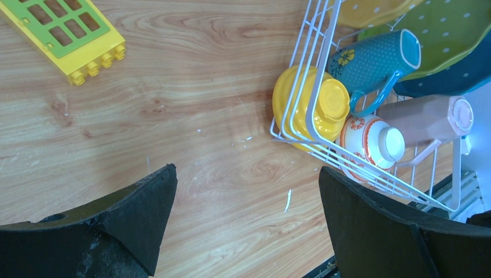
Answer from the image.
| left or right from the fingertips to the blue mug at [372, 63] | right |
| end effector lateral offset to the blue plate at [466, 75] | 34.4 cm to the right |
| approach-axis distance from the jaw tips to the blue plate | 24.9 cm |
